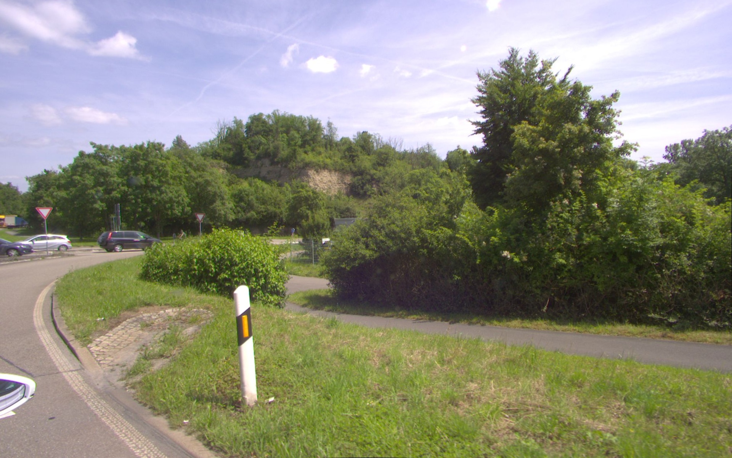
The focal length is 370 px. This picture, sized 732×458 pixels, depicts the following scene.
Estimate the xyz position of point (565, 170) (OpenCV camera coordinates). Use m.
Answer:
(5.92, -1.87, 11.11)

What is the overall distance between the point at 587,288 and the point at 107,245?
3377cm

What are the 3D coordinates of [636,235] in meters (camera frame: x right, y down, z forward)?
(6.92, -0.02, 9.58)

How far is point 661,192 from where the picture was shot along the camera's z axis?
11.1 m

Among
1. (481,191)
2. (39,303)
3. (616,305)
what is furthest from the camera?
(481,191)

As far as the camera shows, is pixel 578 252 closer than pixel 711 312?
No

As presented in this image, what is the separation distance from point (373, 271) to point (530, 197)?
6.40m

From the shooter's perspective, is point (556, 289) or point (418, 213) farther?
point (418, 213)

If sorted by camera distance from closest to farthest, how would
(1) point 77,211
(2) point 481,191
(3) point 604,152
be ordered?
1. (3) point 604,152
2. (2) point 481,191
3. (1) point 77,211

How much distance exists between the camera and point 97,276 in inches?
427

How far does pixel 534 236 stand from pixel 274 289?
25.2 feet

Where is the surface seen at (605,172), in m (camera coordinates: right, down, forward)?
(7.57, -1.93, 11.86)

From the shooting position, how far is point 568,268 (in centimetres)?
1039

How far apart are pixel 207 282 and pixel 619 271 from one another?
10362 mm

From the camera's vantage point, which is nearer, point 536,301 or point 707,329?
point 707,329

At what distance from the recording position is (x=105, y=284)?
30.3 ft

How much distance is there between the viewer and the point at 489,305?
12.2 metres

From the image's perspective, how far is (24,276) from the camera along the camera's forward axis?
13.6 m

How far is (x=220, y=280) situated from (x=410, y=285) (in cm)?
712

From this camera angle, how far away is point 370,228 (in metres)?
17.2

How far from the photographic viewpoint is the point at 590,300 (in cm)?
1018

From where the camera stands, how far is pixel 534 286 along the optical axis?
10.9 meters

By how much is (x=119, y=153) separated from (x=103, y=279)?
48.9m
